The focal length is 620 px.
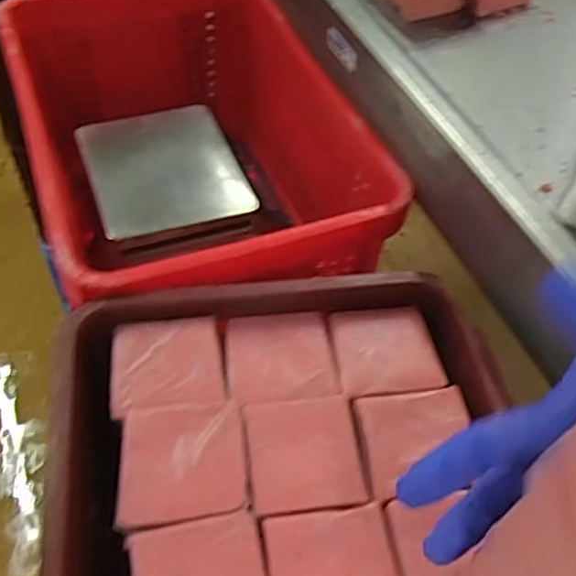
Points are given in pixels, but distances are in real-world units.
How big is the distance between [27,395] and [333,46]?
101.5cm

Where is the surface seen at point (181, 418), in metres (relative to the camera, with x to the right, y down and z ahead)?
(-0.086, 0.105, 0.500)

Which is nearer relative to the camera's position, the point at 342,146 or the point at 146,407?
the point at 146,407

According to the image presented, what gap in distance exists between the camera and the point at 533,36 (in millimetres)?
746

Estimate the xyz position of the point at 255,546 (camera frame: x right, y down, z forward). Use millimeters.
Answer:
(-24, 188, 453)

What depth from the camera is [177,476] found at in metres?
0.474

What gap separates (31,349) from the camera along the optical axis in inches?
55.13

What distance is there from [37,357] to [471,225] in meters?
1.096

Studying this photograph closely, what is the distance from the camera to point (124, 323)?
1.782ft

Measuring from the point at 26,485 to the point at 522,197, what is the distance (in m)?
1.114

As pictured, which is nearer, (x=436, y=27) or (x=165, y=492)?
(x=165, y=492)

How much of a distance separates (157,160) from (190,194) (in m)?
0.068

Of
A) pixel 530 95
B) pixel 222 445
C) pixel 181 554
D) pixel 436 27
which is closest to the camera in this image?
pixel 181 554

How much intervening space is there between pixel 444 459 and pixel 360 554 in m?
0.238

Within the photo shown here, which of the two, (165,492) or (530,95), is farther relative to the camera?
(530,95)

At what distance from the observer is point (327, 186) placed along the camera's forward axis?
0.816 m

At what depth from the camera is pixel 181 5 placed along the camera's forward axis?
0.914 metres

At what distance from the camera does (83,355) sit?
0.506 metres

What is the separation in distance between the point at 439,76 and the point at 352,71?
106 mm

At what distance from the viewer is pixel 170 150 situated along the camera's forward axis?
832 mm

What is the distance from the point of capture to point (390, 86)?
64.5 cm

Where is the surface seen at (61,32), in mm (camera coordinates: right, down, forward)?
(-324, -367, 881)

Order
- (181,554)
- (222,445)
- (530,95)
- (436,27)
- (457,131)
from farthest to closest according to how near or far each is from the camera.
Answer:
(436,27) → (530,95) → (457,131) → (222,445) → (181,554)
